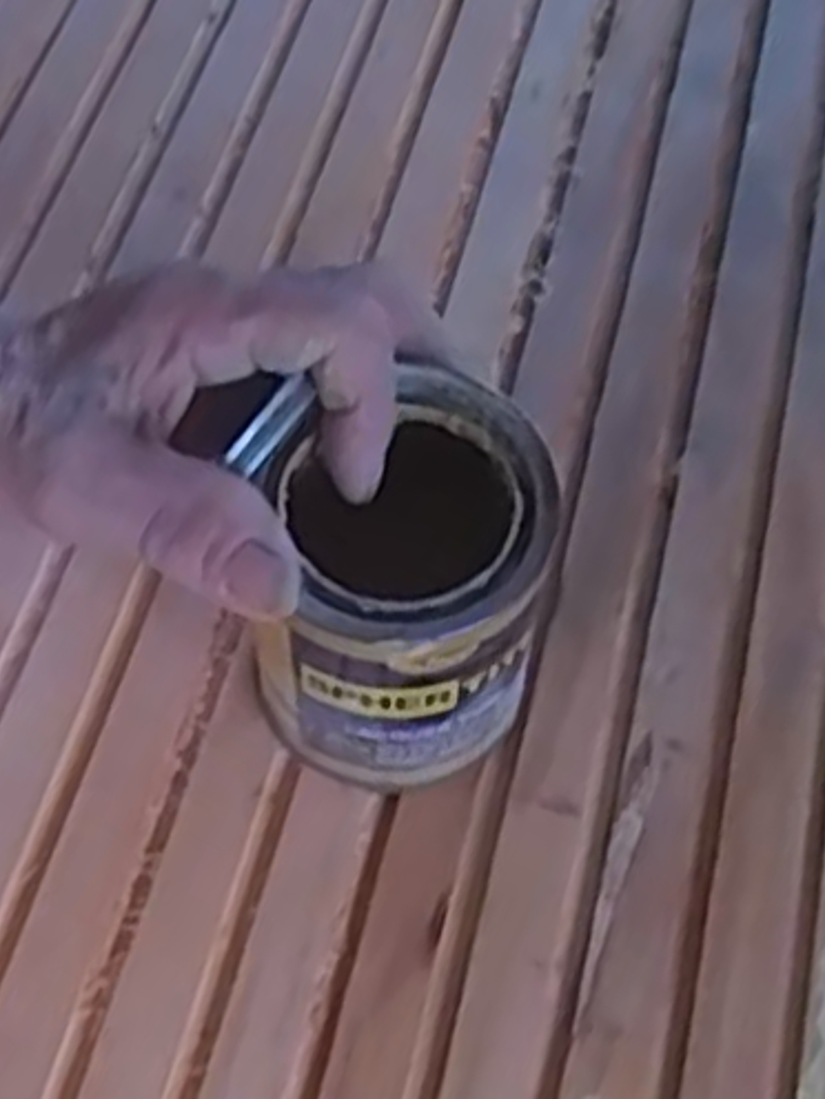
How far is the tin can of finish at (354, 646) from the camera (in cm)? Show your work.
Edges: (400, 360), (400, 790)
Actual span ≈ 12.2 cm
Apparent span = 790 - 360 = 430 px
Focal length ≈ 1420 px
Distance = focal length * actual span / apparent span = 1420 * 12.2 / 430 = 40.3 cm
